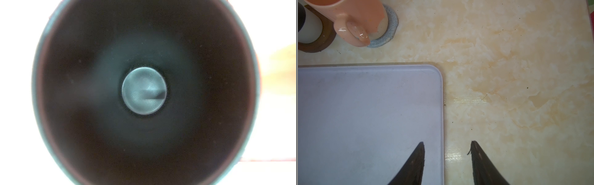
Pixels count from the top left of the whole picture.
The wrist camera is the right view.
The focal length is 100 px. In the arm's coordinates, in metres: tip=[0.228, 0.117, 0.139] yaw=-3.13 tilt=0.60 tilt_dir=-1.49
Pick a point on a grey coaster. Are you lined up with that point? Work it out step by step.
Grey coaster: pixel (390, 29)
Spot straight below the gripper: (449, 122)
Gap right in the image ≈ -0.134 m
Gap up in the image ≈ 0.199 m
Image right, in the arm's axes = (cos(yaw), sin(yaw)) = (cos(-3.13), sin(-3.13)) = (-1.000, -0.012)
Image up, in the arm's axes = (-sin(yaw), cos(yaw)) = (0.012, -1.000)
Move = gap right × image right + gap up × image up = -0.134 × (-1.000, -0.012) + 0.199 × (0.012, -1.000) = (0.136, -0.197) m
New position = tip + move = (0.228, 0.117) + (0.136, -0.197) = (0.364, -0.080) m
Length of the move = √(0.136² + (-0.197)²) = 0.239 m
Lined up (within 0.02 m)? 0.239 ≥ 0.02, so no
